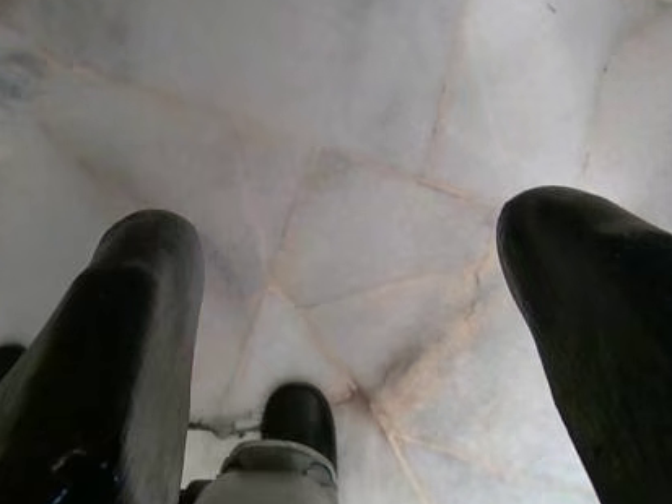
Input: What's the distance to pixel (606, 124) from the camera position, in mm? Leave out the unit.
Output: 654
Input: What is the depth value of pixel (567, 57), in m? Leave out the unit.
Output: 0.655
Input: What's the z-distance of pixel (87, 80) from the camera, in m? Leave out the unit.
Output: 0.655
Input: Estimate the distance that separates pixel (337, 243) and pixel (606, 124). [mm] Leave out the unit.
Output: 285
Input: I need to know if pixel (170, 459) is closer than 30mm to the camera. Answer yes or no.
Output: No.
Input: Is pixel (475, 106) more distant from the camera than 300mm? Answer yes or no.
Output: Yes.
